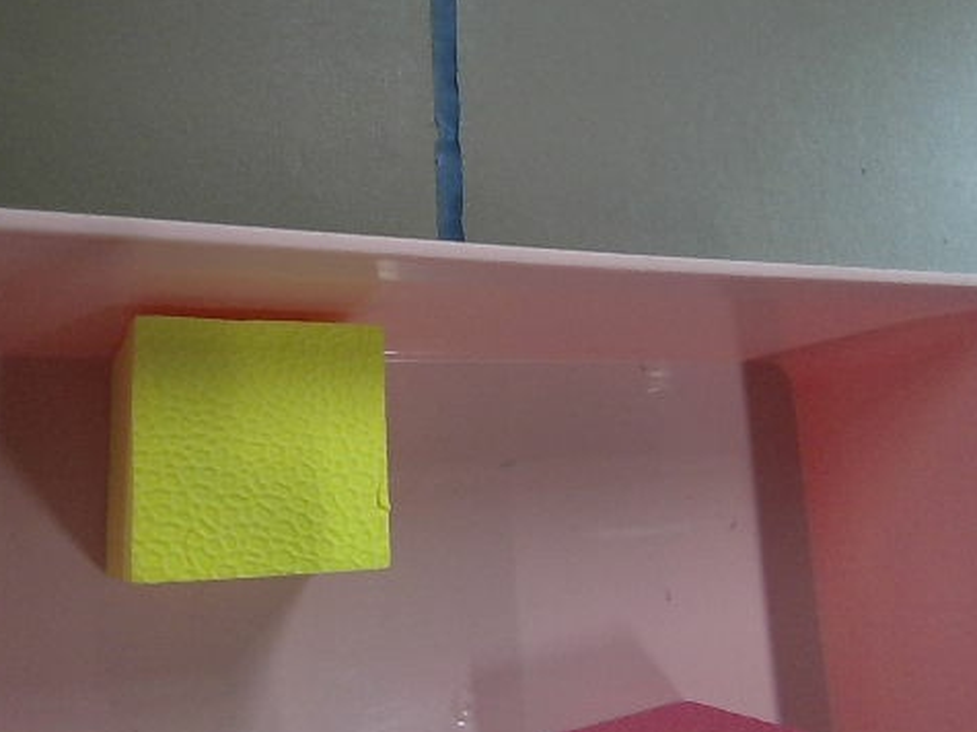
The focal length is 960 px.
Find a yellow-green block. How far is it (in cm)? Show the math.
Pixel: (249, 447)
Edge pixels: (248, 319), (248, 578)
Size in the image = 578 - 319 = 259 px
Actual size: about 6.2 cm
Depth = focal length * actual size / size in the image = 960 * 6.2 / 259 = 23.0 cm
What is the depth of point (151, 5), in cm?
30.3
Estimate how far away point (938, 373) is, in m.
0.327
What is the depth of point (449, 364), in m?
0.321
